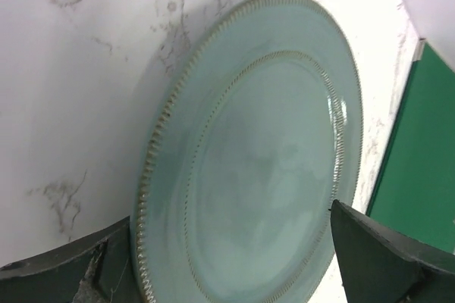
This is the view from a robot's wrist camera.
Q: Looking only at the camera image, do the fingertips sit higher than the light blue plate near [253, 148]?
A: no
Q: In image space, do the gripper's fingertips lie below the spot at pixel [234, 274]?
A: no
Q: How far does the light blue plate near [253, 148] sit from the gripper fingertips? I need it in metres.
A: 0.045
